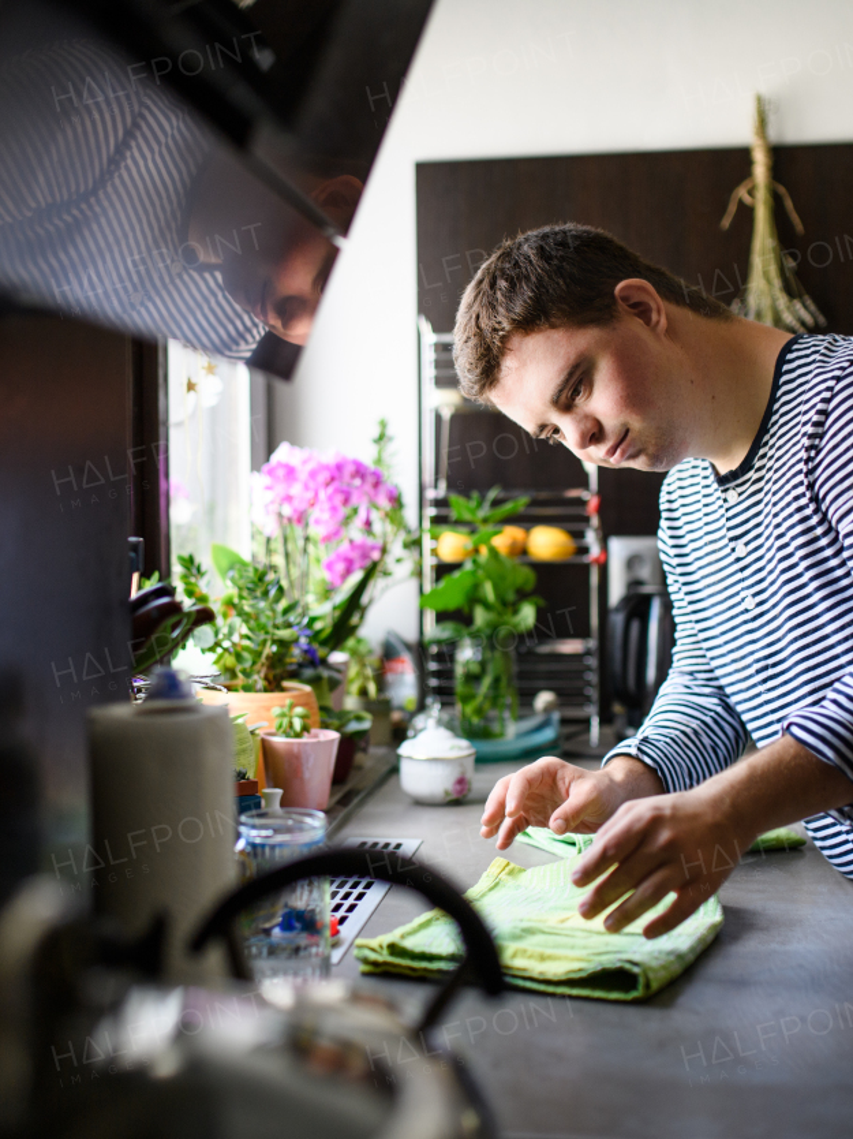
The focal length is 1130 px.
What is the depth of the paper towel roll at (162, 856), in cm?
74.2
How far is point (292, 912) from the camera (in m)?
0.881
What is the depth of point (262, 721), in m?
1.567
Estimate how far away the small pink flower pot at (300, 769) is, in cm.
149.1
